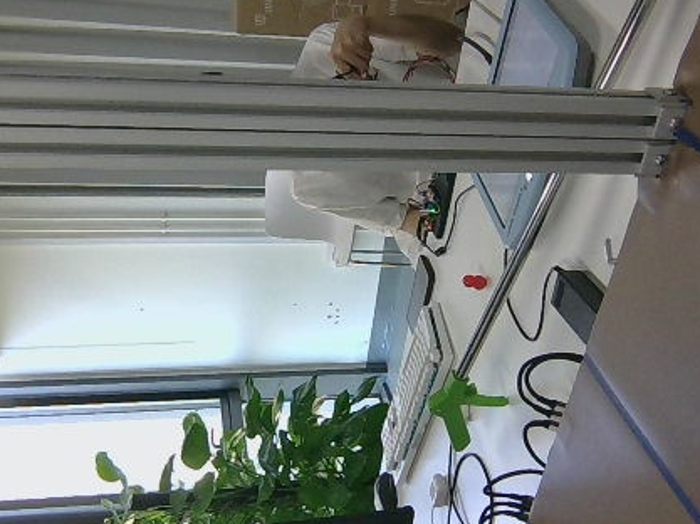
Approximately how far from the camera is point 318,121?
1.800ft

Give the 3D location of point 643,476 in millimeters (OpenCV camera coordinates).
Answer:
(251, 183, 673)

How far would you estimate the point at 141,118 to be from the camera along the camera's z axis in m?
0.522

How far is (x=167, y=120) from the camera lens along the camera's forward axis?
526 millimetres

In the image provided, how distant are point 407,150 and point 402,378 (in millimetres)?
992

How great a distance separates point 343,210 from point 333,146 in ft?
3.838

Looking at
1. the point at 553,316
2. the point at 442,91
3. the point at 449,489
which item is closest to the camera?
the point at 442,91

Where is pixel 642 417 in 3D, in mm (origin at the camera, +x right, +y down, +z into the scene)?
(250, 133, 675)

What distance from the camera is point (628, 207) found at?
82.2 cm

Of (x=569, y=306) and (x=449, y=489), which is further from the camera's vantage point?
(x=449, y=489)

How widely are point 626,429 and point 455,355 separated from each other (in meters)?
0.623

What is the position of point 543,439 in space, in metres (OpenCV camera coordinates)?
(0.233, 0.215, 0.951)

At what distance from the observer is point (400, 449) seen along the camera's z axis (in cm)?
151.6

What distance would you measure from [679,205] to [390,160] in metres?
0.234

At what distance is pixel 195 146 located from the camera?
54.0 centimetres

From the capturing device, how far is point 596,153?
1.999 feet

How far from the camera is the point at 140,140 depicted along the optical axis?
0.530 m

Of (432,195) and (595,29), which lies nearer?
(595,29)

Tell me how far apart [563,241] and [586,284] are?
86 millimetres

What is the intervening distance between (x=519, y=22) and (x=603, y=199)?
0.902 feet

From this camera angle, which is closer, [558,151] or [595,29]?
[558,151]

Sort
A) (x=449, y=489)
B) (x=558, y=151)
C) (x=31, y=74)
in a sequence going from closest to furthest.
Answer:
(x=31, y=74) → (x=558, y=151) → (x=449, y=489)

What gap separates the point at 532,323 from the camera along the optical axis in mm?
1027
